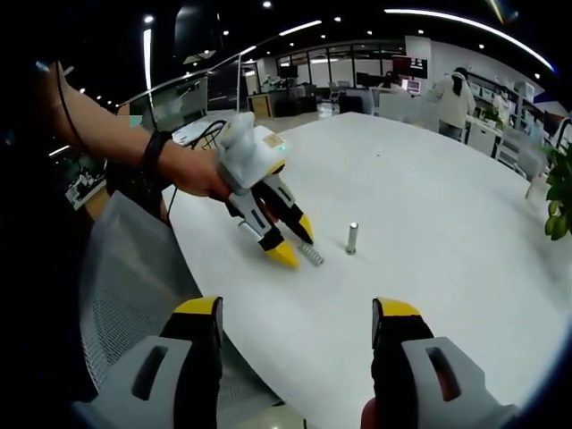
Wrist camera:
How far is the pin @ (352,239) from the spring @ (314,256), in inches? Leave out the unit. 2.5
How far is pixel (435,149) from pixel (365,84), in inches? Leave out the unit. 195.9
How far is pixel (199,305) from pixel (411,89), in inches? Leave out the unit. 145.1
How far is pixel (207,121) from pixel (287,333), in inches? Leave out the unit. 31.4
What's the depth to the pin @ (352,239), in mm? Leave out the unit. 261
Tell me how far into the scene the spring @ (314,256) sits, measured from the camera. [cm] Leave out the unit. 28.3
